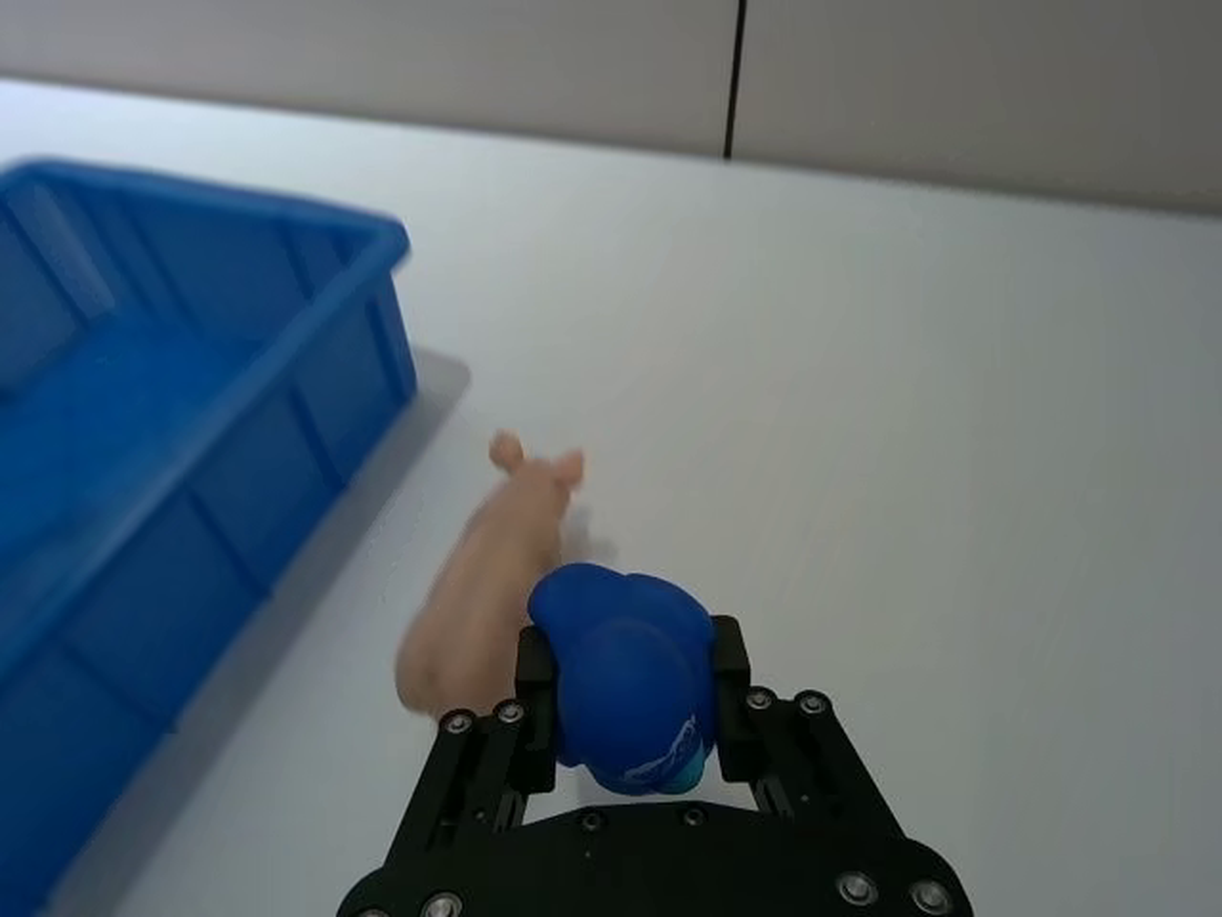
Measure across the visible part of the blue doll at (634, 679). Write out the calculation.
True size ≈ 3.1 cm
Endpoints: (558, 679), (711, 679)
Size in pixels = 711 − 558 = 153 px
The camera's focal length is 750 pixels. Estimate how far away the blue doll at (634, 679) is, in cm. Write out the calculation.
Depth = focal length × true size / size in pixels = 750 × 3.1 / 153 = 15.2 cm
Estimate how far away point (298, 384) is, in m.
0.232
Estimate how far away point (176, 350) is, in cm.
32.4
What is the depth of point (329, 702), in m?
0.225
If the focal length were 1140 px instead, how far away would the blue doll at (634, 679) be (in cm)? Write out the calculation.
Depth = focal length × true size / size in pixels = 1140 × 3.1 / 153 = 23.1 cm
